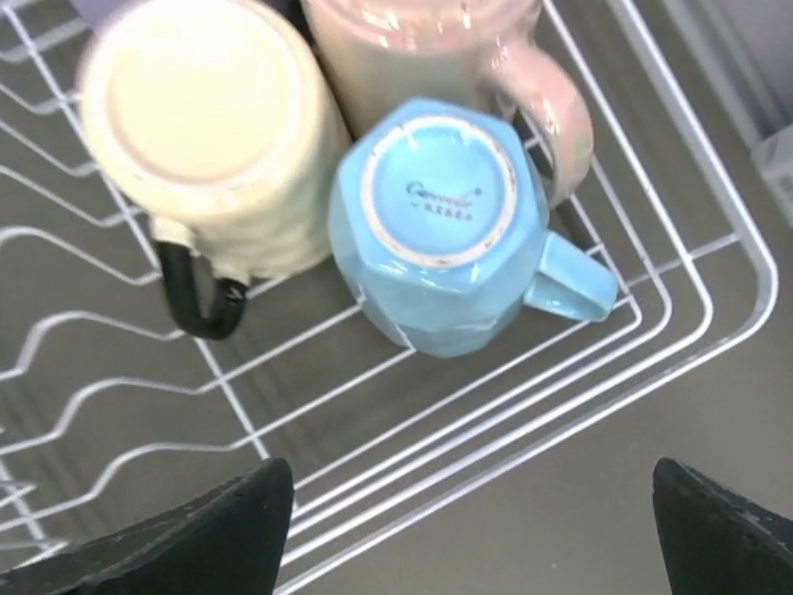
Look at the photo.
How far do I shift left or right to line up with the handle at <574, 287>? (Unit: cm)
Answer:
My estimate is 3.7 centimeters right.
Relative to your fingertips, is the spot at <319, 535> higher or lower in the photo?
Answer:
The spot at <319, 535> is lower in the photo.
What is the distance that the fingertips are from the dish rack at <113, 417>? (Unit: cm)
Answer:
Looks like 24.8 centimeters.
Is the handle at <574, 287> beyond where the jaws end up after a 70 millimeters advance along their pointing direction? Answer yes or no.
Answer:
yes
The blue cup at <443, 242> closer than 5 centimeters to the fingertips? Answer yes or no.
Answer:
no
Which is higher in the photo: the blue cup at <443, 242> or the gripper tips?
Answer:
The blue cup at <443, 242> is higher in the photo.
